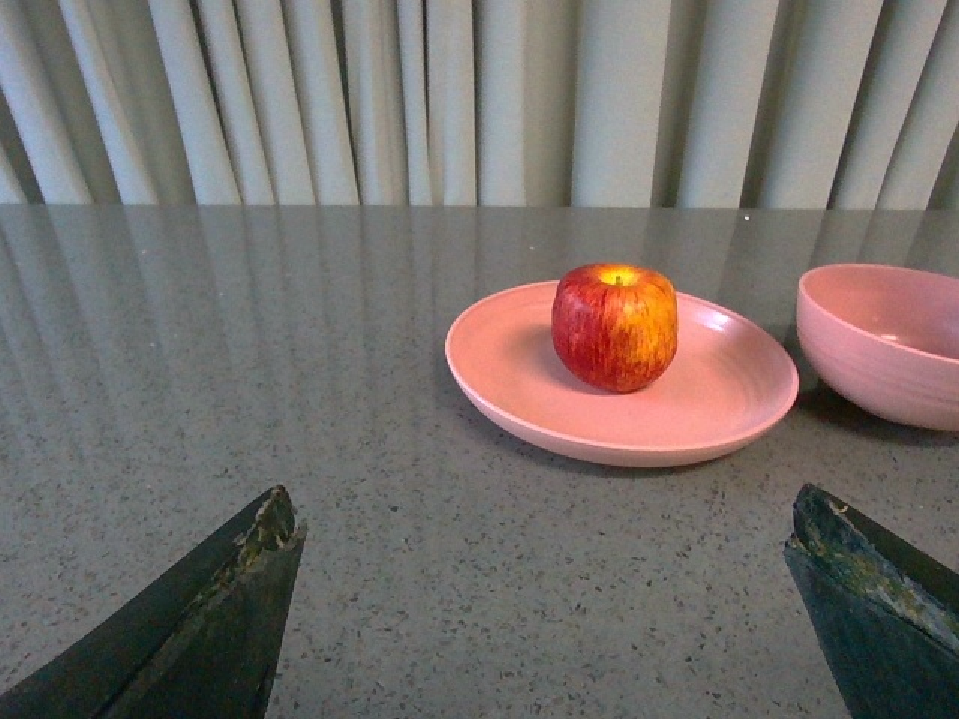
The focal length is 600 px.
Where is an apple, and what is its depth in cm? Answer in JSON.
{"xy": [615, 310], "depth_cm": 30.3}
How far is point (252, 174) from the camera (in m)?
0.69
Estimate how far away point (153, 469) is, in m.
0.29
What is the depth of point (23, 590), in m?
0.22
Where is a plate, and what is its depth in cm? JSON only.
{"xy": [727, 388], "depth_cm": 34.0}
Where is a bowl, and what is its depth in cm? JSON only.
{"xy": [847, 303], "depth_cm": 37.6}
